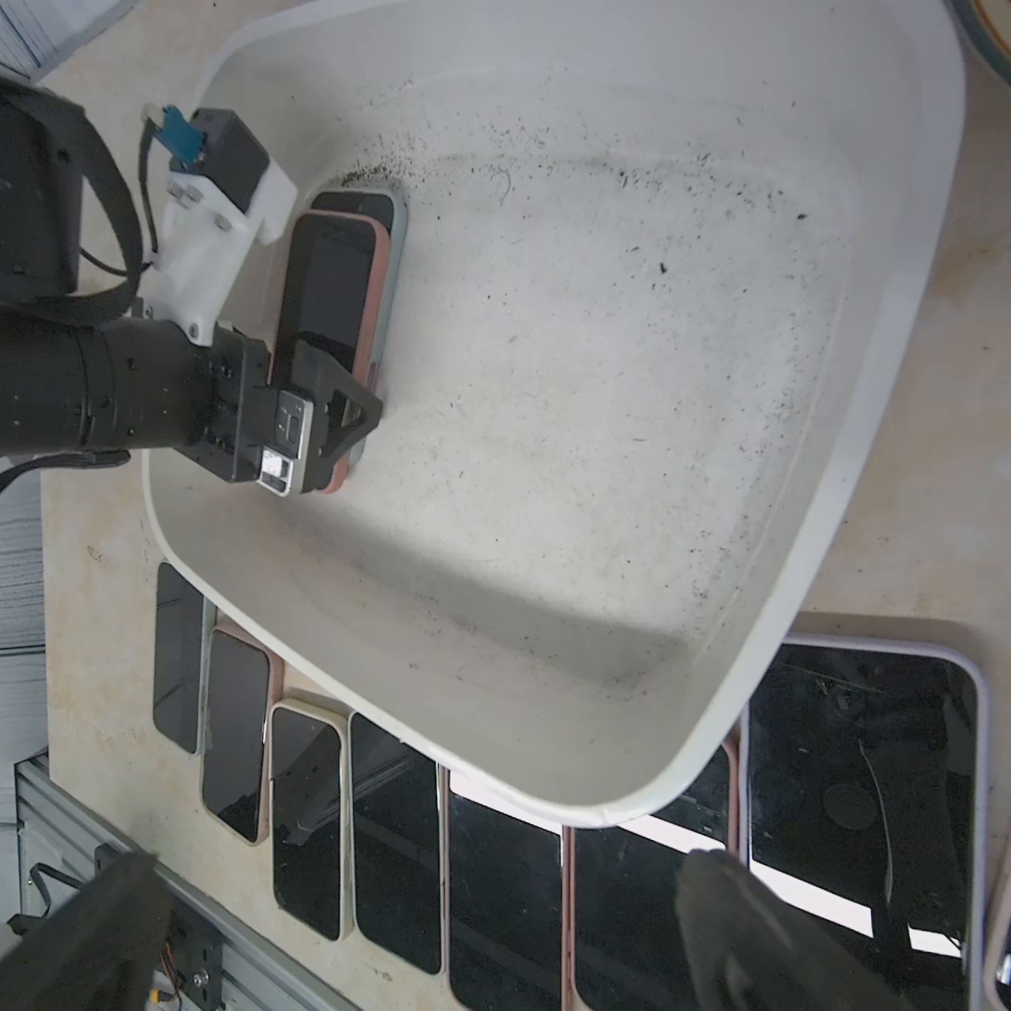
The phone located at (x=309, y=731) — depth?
Estimated at 0.406 m.
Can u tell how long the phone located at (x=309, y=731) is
It comes to about 0.159 m.
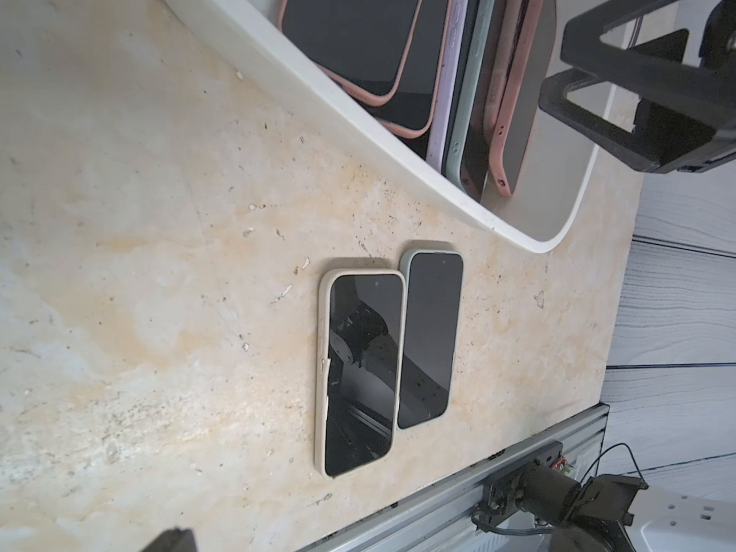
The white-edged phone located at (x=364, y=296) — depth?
Estimated at 0.276 m.
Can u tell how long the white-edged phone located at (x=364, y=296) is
It comes to about 0.145 m.
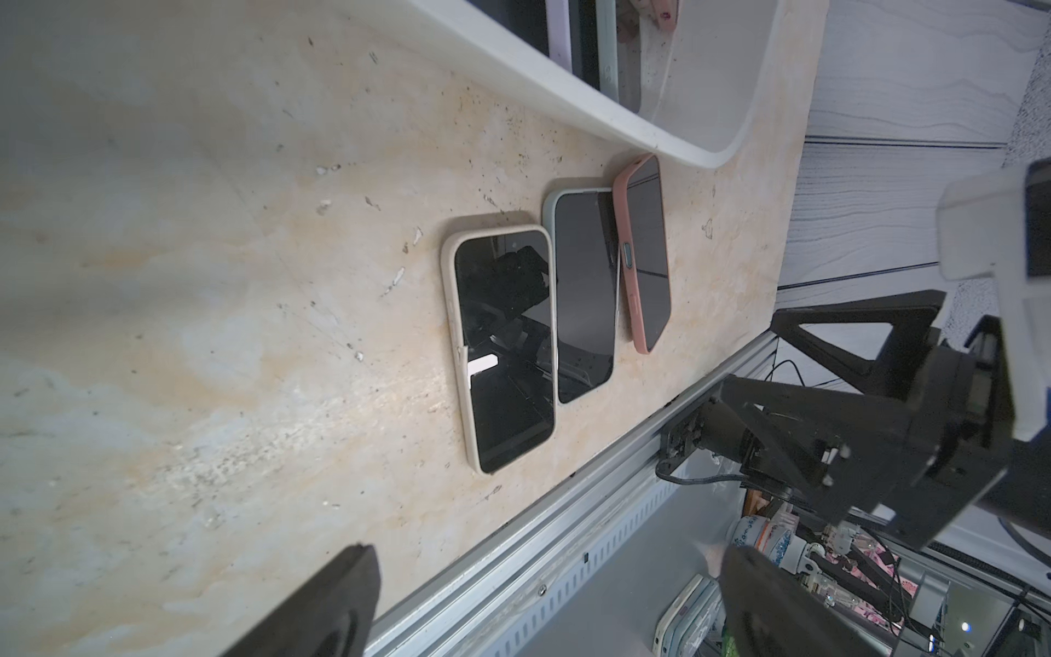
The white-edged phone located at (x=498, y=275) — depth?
Estimated at 0.216 m.
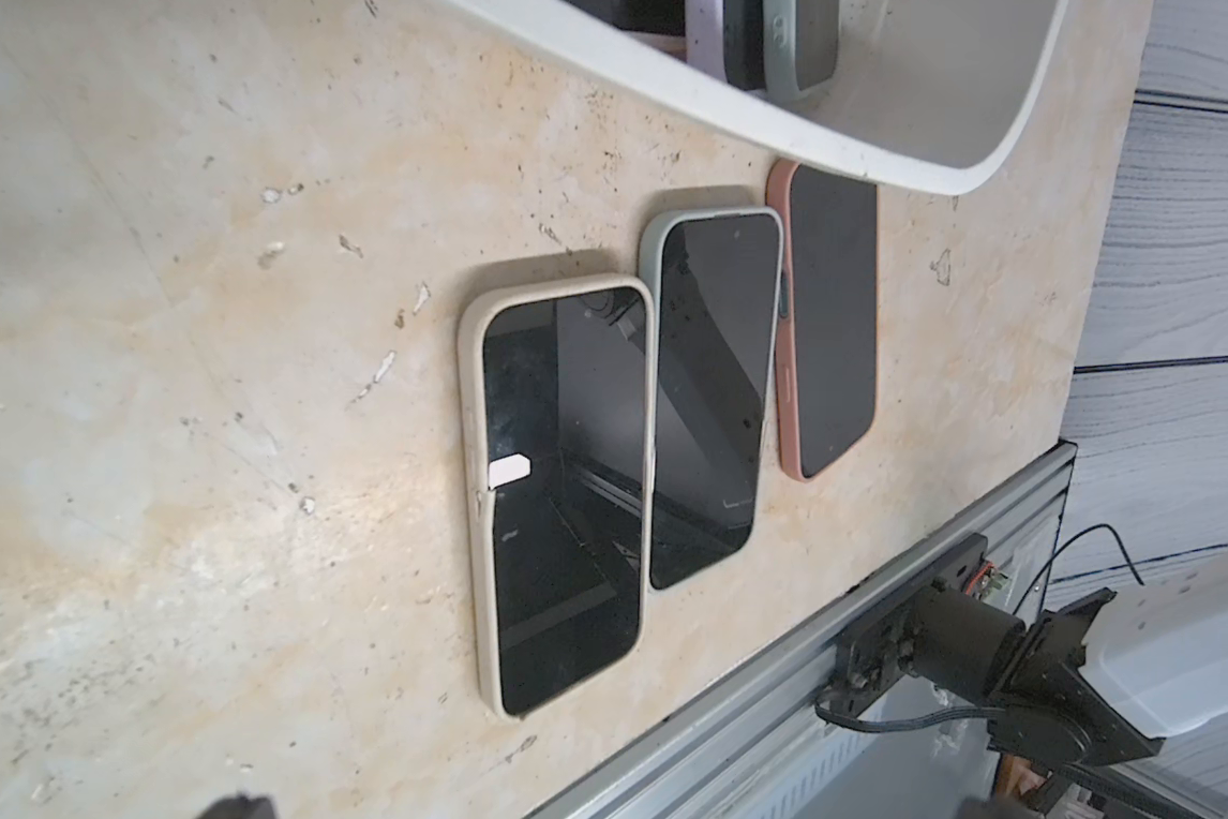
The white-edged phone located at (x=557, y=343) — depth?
Estimated at 0.236 m.
